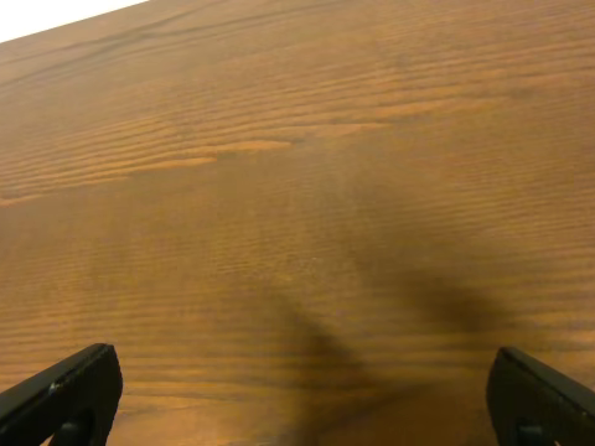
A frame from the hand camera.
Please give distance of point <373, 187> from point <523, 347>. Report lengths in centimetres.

About 12.4 centimetres.

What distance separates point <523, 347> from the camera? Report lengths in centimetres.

About 18.5 centimetres.

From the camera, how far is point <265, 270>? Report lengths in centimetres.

About 24.4 centimetres.

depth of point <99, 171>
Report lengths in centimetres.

About 34.3 centimetres.

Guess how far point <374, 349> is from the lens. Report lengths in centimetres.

About 20.1 centimetres.

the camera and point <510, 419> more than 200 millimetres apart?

No.

